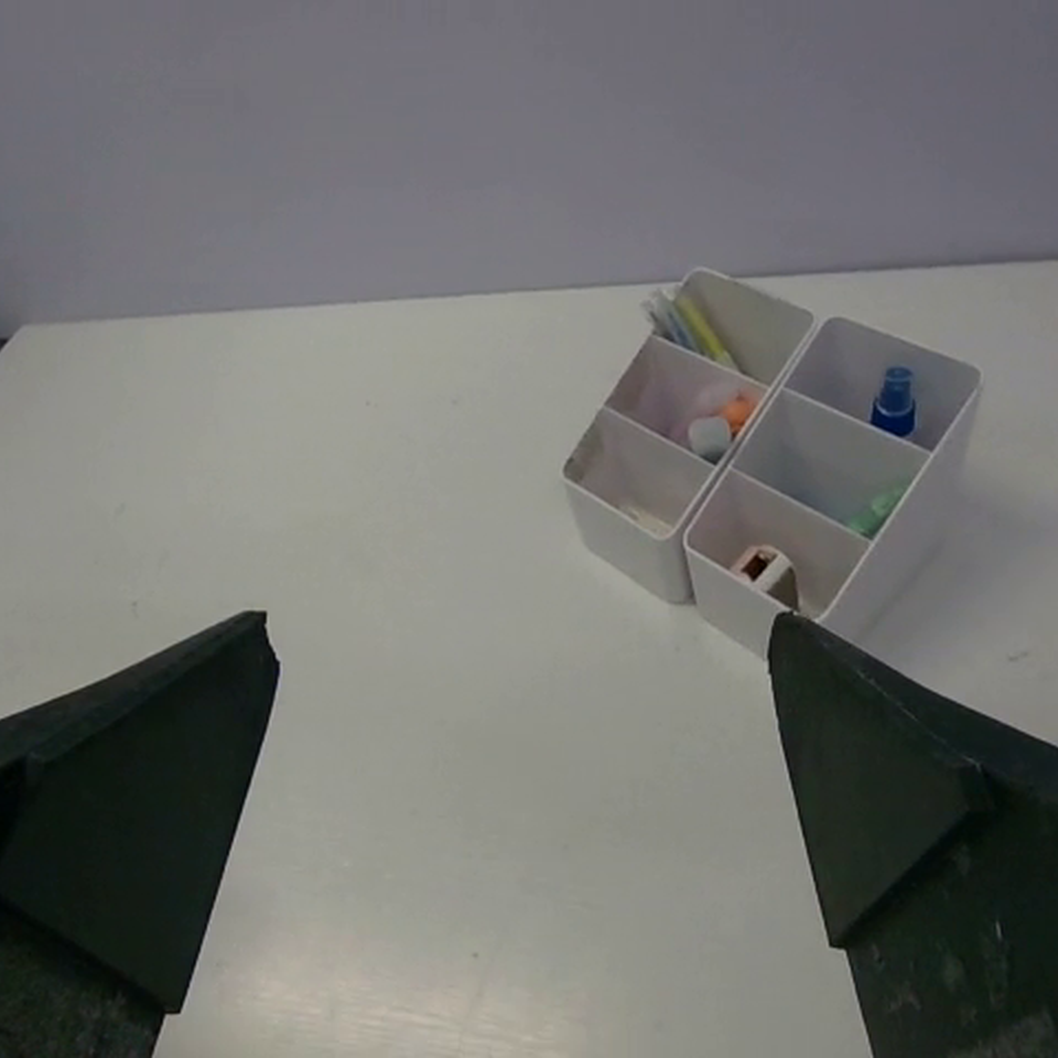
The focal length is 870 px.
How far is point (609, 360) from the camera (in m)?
0.707
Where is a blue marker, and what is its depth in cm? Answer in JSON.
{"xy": [895, 402], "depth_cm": 45.5}
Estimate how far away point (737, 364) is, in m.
0.568
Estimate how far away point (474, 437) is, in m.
0.684
